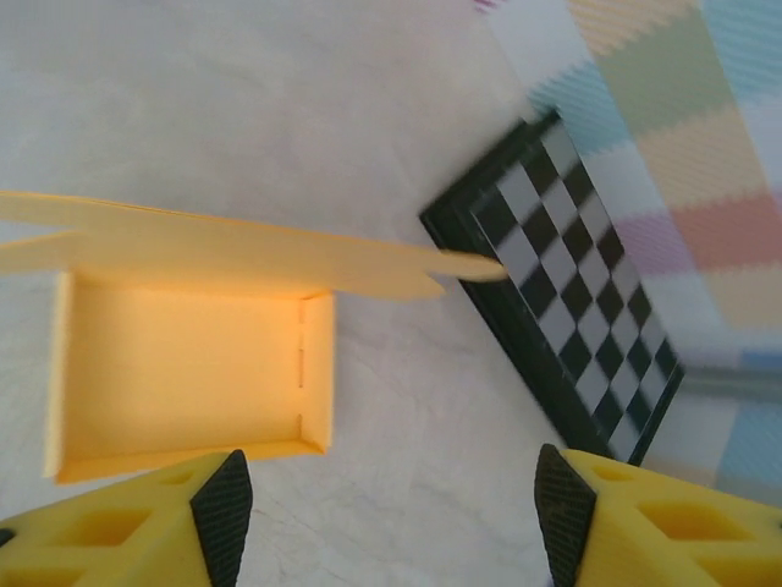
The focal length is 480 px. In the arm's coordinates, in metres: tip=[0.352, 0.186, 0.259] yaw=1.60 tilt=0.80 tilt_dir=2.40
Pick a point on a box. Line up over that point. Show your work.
Box: pixel (185, 368)
Spot straight below the gripper: (155, 382)
Offset right in the picture ≈ 0.017 m
Offset up in the picture ≈ 0.008 m
Picture right, in the arm's axes = (cos(yaw), sin(yaw)) = (cos(1.60), sin(1.60)) = (-0.029, 1.000)
Picture up, in the arm's axes = (-sin(yaw), cos(yaw)) = (-1.000, -0.029)
Move = offset right * picture right + offset up * picture up = 0.017 * (-0.029, 1.000) + 0.008 * (-1.000, -0.029) = (-0.008, 0.017) m
Goal = tip + move = (0.352, 0.186) + (-0.008, 0.017) = (0.344, 0.203) m
Distance to move = sqrt((-0.008)^2 + 0.017^2) = 0.019 m
Already lined up (within 0.02 m)? 0.019 < 0.02, so yes
